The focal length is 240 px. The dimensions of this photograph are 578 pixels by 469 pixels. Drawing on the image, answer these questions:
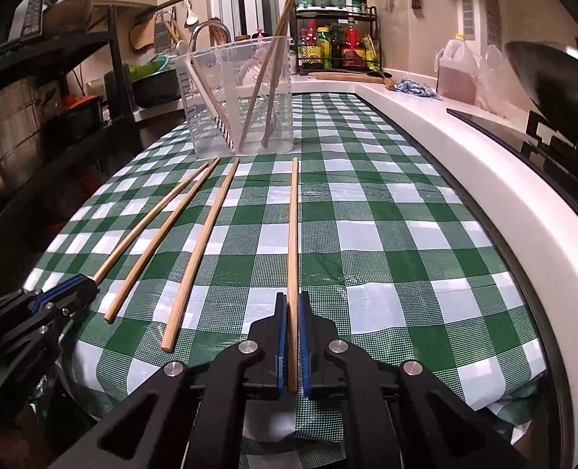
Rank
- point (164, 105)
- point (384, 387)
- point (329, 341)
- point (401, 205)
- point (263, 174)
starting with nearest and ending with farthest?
point (384, 387) < point (329, 341) < point (401, 205) < point (263, 174) < point (164, 105)

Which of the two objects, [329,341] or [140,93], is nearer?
[329,341]

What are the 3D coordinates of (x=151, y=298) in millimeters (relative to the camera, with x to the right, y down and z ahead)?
(-90, 41, 135)

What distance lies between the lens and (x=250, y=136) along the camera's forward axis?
0.294 meters

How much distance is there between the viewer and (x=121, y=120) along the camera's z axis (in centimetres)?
66.5

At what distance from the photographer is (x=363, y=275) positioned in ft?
0.469

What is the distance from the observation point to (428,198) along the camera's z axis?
20.3cm

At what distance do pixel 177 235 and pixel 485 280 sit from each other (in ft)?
0.788

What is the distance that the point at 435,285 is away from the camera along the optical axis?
0.130 meters

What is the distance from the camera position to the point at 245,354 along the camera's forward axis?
0.074 m

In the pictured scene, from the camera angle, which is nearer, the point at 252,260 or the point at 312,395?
the point at 312,395

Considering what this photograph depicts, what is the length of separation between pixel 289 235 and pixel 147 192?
0.196 metres

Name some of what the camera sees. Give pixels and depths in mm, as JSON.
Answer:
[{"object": "oil jug", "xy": [457, 72], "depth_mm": 477}]

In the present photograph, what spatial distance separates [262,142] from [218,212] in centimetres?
13.9

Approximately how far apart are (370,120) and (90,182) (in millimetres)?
862

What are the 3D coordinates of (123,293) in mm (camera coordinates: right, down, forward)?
(-117, 40, 137)

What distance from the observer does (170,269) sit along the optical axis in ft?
0.506

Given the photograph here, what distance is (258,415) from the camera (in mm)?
84
